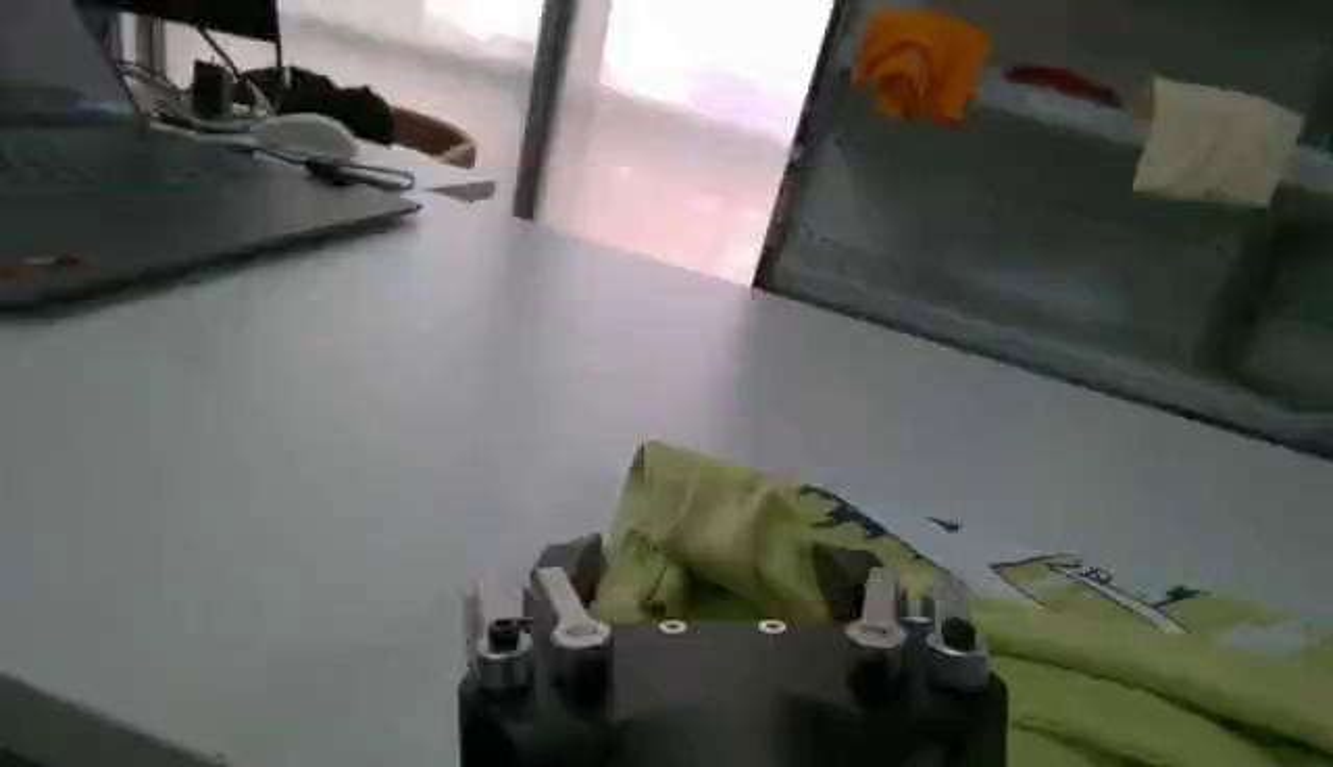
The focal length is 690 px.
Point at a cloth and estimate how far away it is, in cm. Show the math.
Position in the image: (923, 48)
Endpoints: (860, 46), (975, 82)
Apparent size = √((975 - 860)² + (82 - 46)²) = 121 px
Physical size ≈ 18.3 cm
Distance from the camera = focal length × physical size / apparent size = 690 × 18.3 / 121 = 104.4 cm
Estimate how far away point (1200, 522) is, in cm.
39.4
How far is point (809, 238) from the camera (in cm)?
146.5
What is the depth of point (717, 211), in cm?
175.4
